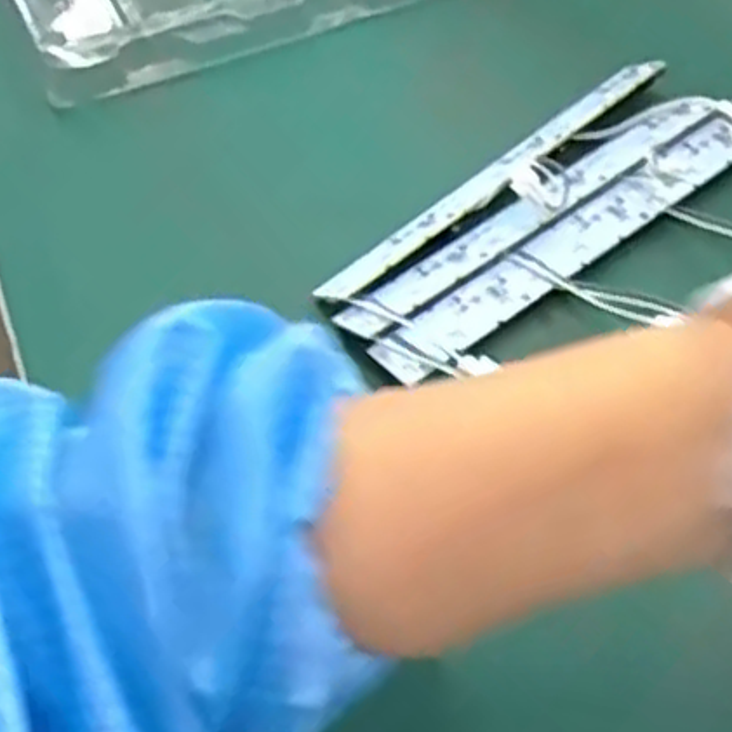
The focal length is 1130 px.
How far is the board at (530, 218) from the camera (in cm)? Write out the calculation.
Endpoints: (348, 331), (702, 98)
True span ~ 17.3 cm
Apparent span = sqrt((702 - 348)**2 + (331 - 98)**2) = 424 px
Distance from the camera = focal length * true span / apparent span = 1130 * 17.3 / 424 = 46.1 cm
